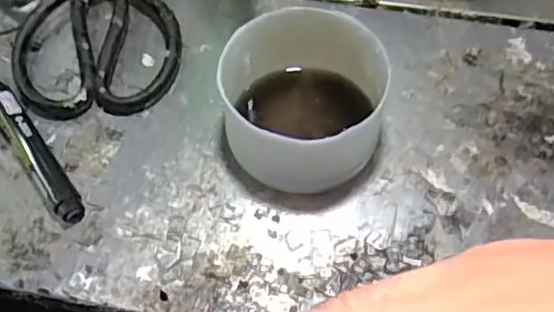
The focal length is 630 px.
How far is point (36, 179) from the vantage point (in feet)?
1.22

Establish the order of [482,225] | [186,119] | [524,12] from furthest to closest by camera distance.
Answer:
[524,12] → [186,119] → [482,225]

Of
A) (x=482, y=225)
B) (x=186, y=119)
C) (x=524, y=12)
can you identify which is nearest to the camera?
(x=482, y=225)

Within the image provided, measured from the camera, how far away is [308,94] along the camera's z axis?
393 millimetres

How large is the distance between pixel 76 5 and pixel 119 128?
3.71 inches

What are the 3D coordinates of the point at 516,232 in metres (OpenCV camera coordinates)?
(0.135, 0.043, 0.355)

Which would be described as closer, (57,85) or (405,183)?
(405,183)

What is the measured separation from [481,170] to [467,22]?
11.7cm

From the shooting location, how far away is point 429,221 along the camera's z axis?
36.0 centimetres

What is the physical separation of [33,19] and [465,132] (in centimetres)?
28.8

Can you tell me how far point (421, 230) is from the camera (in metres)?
0.36

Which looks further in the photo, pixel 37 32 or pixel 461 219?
pixel 37 32

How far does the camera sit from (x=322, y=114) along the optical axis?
1.281ft

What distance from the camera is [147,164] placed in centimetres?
38.2

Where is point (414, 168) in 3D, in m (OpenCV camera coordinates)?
(0.082, 0.008, 0.378)

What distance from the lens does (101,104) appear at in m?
0.40

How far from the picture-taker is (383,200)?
367 mm

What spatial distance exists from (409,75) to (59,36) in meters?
0.24

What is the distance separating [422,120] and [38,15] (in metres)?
0.26

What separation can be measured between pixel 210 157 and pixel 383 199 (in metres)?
0.11

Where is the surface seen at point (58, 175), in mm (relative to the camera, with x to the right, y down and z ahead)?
(-129, 12, 374)

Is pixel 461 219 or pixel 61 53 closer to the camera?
pixel 461 219

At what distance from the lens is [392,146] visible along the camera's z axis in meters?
0.39
